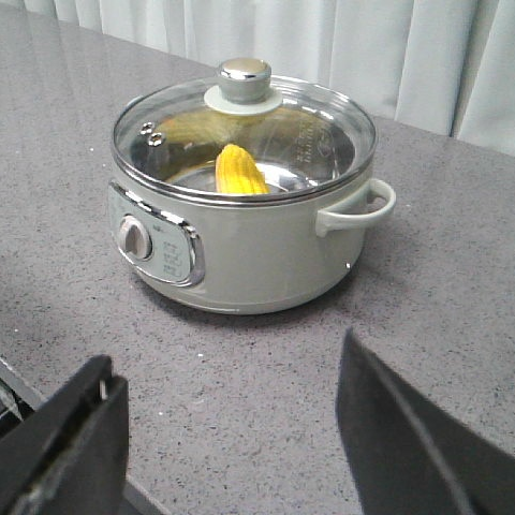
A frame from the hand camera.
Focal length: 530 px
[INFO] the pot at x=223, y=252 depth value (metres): 0.414
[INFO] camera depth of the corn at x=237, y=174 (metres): 0.507
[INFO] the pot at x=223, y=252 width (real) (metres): 0.243
